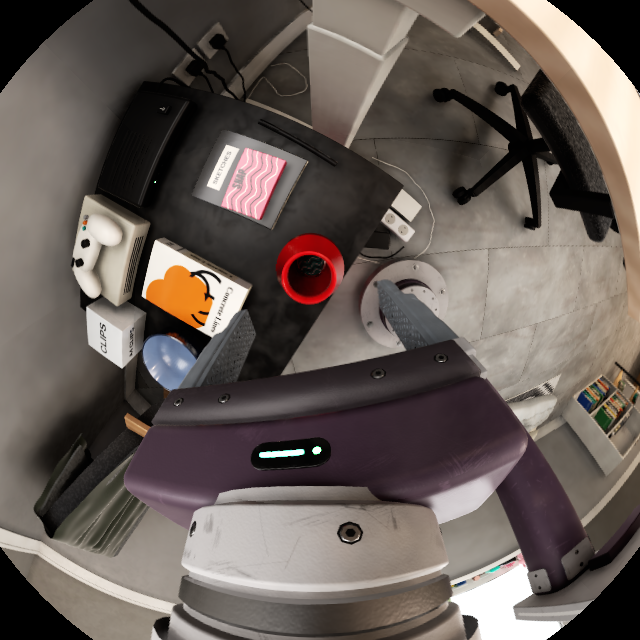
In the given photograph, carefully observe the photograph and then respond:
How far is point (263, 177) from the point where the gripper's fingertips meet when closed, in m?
0.228

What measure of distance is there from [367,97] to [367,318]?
717 mm

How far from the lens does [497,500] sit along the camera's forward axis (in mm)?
1094

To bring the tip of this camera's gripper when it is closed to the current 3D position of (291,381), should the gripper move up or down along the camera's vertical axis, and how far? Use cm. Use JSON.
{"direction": "down", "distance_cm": 2.9}

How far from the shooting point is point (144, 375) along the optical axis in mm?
1040

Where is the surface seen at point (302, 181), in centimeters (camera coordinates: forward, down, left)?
(31.1, -20.7, 2.6)

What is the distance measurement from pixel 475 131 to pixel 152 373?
127.8 cm

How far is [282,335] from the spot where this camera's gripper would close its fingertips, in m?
0.247

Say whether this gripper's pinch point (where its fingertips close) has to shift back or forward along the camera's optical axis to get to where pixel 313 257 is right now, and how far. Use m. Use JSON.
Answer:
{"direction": "forward", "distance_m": 0.168}

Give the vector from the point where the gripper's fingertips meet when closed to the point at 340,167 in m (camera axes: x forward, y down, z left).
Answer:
(0.117, -0.219, -0.036)

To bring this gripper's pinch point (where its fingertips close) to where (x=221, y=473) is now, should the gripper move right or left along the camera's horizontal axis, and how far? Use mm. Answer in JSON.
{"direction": "left", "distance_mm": 18}

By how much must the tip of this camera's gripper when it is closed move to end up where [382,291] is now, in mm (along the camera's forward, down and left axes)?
(-22, -11, -49)

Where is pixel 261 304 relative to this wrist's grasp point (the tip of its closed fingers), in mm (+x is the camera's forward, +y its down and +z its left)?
(210, -18, 95)

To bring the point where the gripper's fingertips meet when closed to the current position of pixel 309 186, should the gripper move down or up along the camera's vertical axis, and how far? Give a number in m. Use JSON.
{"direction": "up", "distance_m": 0.191}

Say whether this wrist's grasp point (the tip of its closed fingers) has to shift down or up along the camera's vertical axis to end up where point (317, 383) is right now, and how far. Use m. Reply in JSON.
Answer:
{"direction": "down", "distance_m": 0.028}

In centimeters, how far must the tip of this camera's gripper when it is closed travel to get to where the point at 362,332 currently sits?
77.1

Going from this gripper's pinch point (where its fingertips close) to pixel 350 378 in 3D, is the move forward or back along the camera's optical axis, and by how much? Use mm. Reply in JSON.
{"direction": "back", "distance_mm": 117}

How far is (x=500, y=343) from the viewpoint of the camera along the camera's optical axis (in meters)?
0.980

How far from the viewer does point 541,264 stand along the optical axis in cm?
79.2

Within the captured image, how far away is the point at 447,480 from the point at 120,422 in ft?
4.983
